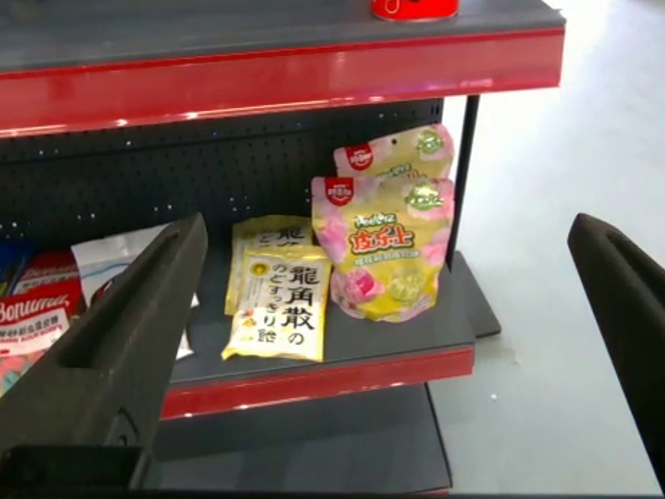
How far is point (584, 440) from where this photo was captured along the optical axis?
1089mm

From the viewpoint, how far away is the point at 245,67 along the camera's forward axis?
0.315 meters

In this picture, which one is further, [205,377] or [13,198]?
[13,198]

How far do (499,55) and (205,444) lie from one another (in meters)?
0.909

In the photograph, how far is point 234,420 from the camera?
3.264 feet

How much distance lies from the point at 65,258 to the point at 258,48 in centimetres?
60.7

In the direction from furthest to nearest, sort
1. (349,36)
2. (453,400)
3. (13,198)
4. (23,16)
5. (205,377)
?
1. (453,400)
2. (13,198)
3. (205,377)
4. (23,16)
5. (349,36)

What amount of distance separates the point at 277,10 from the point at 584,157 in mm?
1686

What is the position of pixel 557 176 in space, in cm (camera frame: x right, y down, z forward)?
(81.1, -26.1, 166.8)

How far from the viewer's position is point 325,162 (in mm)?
756

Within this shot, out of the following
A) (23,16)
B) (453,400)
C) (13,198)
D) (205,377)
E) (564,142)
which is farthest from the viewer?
(564,142)

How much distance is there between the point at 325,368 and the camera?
0.626 metres

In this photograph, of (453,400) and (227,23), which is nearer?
(227,23)

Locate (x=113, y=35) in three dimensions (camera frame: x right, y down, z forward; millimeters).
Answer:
(-157, -155, 346)

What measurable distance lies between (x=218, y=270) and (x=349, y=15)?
1.584 feet

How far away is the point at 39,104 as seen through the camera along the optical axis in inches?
12.34

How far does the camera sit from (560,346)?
1244mm

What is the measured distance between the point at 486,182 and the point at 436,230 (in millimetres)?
1177

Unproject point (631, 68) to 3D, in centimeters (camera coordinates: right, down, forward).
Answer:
(136.5, -82.7, 210.0)

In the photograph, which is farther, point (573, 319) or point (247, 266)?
point (573, 319)

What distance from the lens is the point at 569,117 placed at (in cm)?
188.2

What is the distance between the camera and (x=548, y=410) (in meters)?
1.136

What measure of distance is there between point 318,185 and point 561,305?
1.030 meters
